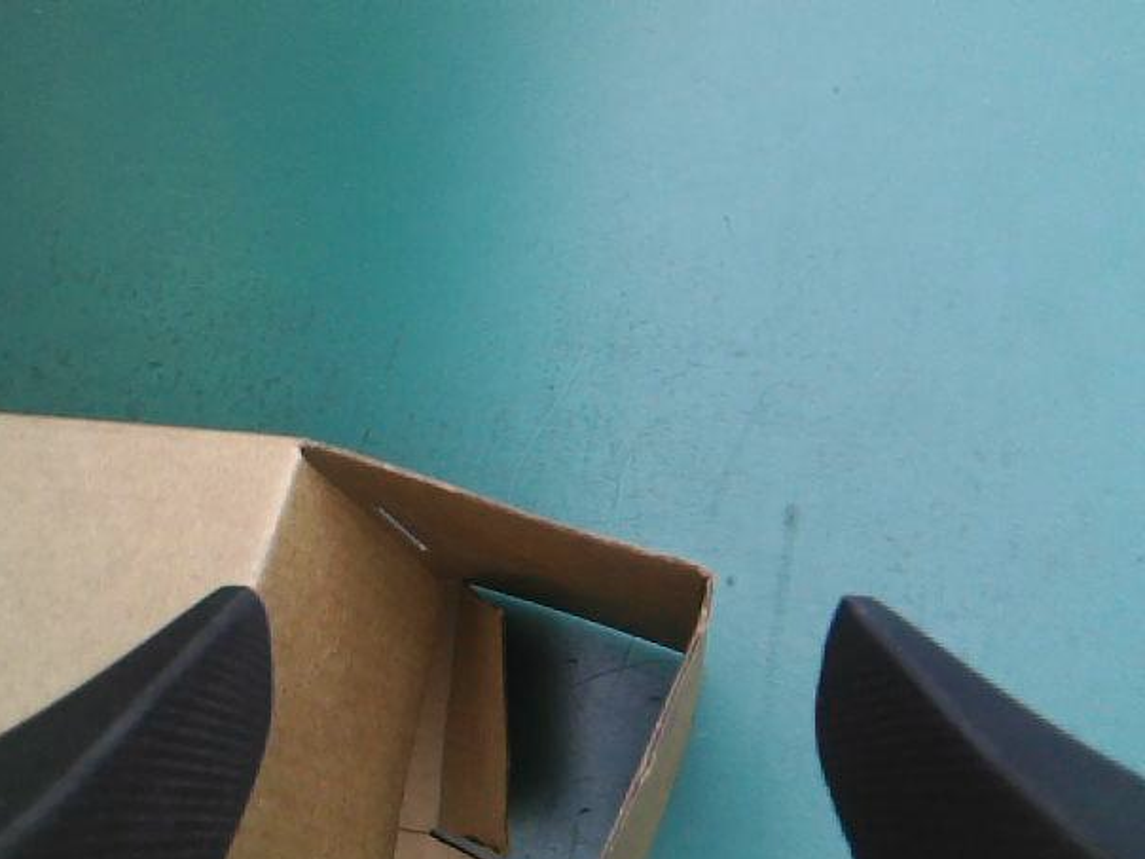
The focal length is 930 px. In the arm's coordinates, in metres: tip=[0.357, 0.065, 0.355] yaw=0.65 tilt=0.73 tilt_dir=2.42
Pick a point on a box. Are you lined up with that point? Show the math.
Box: at (80, 531)
Spot straight below the gripper: (647, 729)
Error right in the picture ~ -0.149 m
Error up in the picture ~ 0.045 m
Picture right, in the arm's axes = (cos(yaw), sin(yaw)) = (cos(0.65), sin(0.65)) = (0.796, 0.605)
Picture up, in the arm's axes = (-sin(yaw), cos(yaw)) = (-0.605, 0.796)
Move = error right * picture right + error up * picture up = -0.149 * (0.796, 0.605) + 0.045 * (-0.605, 0.796) = (-0.146, -0.054) m
Goal = tip + move = (0.357, 0.065) + (-0.146, -0.054) = (0.211, 0.011) m
Length of the move = sqrt((-0.146)**2 + (-0.054)**2) = 0.156 m
Lined up (within 0.02 m)? 0.156 >= 0.02, so no
